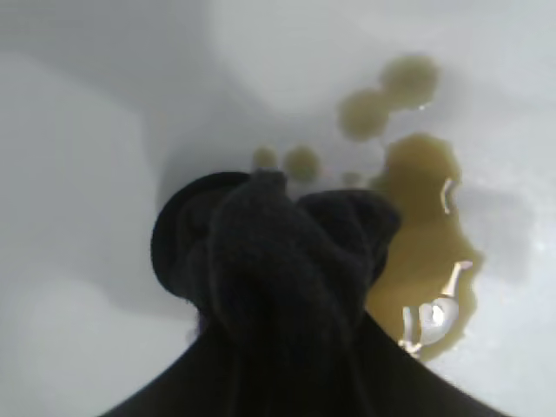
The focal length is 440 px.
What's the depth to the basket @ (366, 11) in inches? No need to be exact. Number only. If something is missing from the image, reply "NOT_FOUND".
NOT_FOUND
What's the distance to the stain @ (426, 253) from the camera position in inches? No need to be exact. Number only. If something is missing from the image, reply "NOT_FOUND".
5
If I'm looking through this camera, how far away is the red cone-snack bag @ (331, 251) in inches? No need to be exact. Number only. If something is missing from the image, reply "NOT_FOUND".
NOT_FOUND
